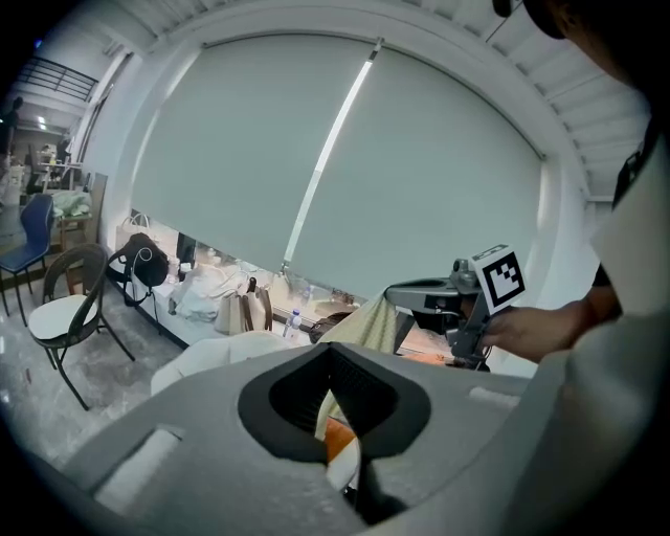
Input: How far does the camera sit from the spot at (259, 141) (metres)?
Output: 0.733 metres
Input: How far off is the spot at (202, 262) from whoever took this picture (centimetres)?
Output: 113.5 centimetres
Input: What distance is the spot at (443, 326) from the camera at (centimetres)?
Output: 20.7 centimetres
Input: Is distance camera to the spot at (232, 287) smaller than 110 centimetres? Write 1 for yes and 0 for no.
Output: 1
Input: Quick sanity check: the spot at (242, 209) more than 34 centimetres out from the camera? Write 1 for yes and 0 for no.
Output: 1
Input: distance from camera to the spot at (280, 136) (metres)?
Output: 0.726 metres
